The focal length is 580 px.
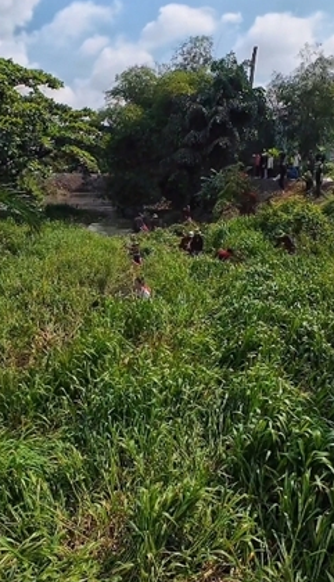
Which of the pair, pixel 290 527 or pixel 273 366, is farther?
pixel 273 366

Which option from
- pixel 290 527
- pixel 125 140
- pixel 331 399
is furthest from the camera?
pixel 125 140

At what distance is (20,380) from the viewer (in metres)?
4.34

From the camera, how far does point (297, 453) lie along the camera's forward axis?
323 cm

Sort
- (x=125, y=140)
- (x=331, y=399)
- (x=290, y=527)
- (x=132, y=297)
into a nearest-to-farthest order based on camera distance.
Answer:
1. (x=290, y=527)
2. (x=331, y=399)
3. (x=132, y=297)
4. (x=125, y=140)

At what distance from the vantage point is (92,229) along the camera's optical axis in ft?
52.7

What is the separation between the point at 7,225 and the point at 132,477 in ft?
29.7

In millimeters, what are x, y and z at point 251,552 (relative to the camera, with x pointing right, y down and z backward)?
(399, 1228, -2780)

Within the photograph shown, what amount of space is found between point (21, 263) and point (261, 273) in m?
3.47

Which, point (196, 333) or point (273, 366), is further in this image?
point (196, 333)

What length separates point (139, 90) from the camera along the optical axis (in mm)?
20038

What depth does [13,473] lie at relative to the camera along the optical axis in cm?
322

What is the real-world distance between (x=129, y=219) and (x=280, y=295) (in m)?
13.1

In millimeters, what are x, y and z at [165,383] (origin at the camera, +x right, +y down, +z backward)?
(-8, 637, -4077)

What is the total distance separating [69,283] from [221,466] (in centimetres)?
458

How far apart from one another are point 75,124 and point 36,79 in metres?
1.58

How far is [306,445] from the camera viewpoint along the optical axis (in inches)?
128

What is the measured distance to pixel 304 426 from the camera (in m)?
3.40

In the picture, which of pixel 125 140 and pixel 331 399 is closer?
pixel 331 399

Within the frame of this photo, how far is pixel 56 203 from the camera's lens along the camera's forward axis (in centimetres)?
2116

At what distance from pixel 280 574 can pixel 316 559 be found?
0.62 feet

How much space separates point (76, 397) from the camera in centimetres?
422

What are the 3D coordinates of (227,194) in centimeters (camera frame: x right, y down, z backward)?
(155, -246, -1475)
